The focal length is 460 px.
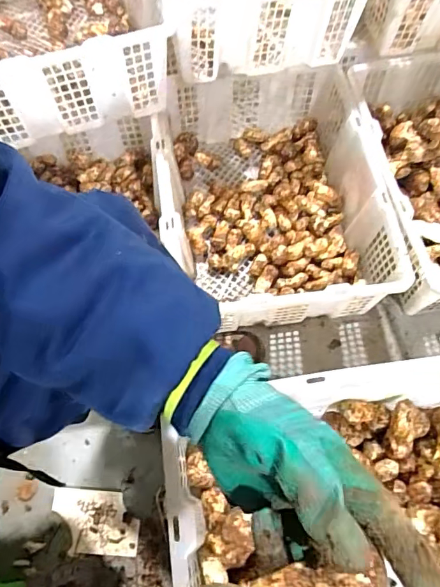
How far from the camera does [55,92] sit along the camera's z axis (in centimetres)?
69.9

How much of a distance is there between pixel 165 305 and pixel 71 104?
577 mm

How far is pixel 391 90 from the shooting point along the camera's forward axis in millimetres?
918

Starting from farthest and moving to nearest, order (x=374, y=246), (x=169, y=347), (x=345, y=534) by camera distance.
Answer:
(x=374, y=246) → (x=169, y=347) → (x=345, y=534)

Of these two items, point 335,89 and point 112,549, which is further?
point 335,89

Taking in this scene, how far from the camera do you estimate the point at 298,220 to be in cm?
87.3

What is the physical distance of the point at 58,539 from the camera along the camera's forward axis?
68.1cm

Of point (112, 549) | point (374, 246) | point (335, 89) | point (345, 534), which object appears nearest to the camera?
point (345, 534)

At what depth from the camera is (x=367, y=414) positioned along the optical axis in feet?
1.699

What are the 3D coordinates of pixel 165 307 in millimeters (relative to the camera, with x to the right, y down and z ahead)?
(-34, 9, 286)

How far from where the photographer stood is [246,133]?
97.4 cm

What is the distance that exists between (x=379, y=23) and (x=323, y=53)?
14.8cm

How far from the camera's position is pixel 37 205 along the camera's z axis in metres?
0.280

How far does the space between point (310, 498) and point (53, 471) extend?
60.5 cm

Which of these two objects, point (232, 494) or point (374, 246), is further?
point (374, 246)

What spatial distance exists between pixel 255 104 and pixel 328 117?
0.506ft

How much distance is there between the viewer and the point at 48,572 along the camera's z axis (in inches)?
26.15

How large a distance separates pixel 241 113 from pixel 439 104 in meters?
0.374

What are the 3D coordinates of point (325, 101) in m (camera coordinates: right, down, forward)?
(0.209, -0.380, 0.914)

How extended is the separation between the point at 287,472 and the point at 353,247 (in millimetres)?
654

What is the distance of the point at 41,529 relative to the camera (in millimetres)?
687

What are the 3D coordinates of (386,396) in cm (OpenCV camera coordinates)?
(19.4, 12.1, 53.8)

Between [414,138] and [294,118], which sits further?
[294,118]
